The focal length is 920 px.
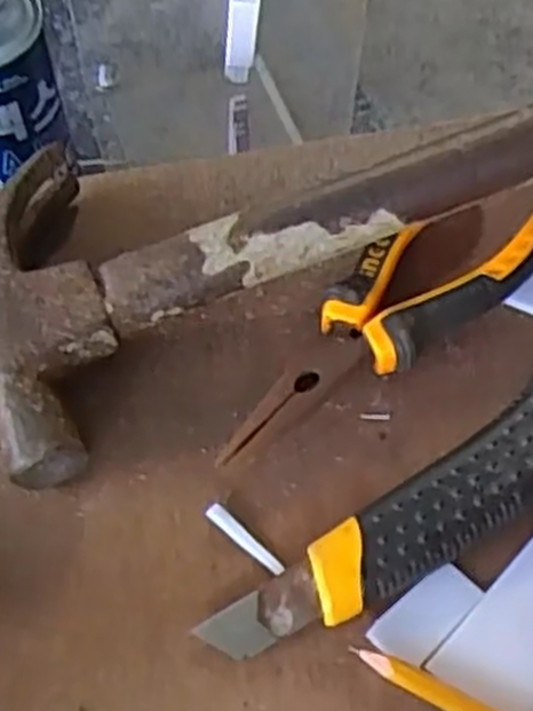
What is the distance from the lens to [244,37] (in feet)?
1.507

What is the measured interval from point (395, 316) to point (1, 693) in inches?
7.39

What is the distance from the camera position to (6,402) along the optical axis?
311 mm

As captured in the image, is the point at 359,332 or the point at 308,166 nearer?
the point at 359,332

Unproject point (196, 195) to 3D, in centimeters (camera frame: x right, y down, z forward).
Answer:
(-2.9, -6.5, 38.3)

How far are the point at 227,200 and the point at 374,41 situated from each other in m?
1.146

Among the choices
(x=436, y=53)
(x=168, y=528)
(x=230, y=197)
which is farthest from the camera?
(x=436, y=53)

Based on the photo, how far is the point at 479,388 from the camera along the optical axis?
13.72 inches

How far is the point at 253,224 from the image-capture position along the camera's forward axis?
1.095 feet

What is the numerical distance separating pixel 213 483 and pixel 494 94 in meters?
1.217

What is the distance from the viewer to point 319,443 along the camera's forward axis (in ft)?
1.102

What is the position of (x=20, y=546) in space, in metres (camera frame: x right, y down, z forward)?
(-0.086, 0.067, 0.314)

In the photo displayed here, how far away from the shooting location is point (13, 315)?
0.324 metres

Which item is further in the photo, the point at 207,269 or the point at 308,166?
the point at 308,166

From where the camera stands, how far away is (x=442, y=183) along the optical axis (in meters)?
0.340

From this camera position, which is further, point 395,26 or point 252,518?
point 395,26

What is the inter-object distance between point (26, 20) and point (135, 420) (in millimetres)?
244

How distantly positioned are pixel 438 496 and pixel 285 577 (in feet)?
0.191

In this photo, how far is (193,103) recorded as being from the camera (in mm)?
719

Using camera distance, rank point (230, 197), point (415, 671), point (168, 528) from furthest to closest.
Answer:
point (230, 197), point (168, 528), point (415, 671)

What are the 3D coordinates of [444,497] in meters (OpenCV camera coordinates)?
(0.059, 0.048, 0.307)

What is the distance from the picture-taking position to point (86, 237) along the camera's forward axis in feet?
1.222

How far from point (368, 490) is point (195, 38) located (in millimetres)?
278
